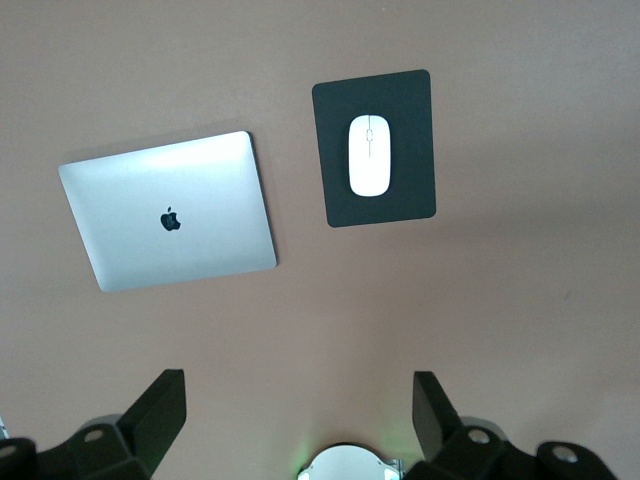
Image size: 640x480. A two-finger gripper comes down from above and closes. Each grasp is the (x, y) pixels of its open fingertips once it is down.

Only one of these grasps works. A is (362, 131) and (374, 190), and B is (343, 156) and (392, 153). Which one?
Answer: B

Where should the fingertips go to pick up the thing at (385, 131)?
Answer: [[341, 157], [394, 155]]

